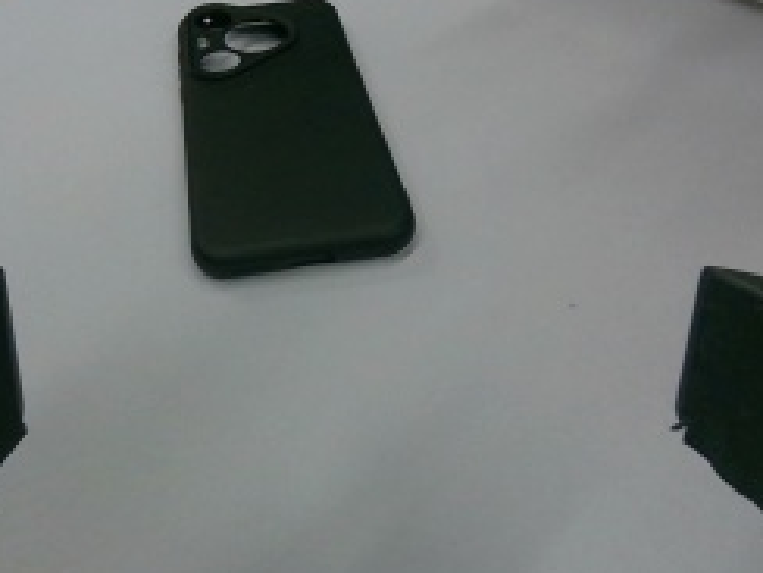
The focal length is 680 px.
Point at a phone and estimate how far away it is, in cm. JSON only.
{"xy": [292, 139], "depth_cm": 26.7}
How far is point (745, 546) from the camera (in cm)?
16.8
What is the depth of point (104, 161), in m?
0.276
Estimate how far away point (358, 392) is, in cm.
20.1
